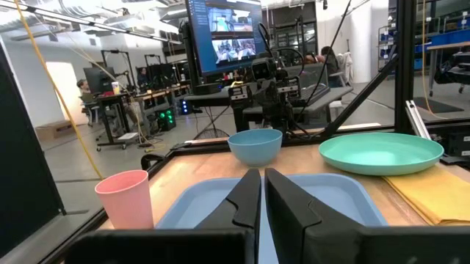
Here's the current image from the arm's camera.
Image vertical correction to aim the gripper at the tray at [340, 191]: down
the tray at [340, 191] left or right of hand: right
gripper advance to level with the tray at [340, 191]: 12.1 inches
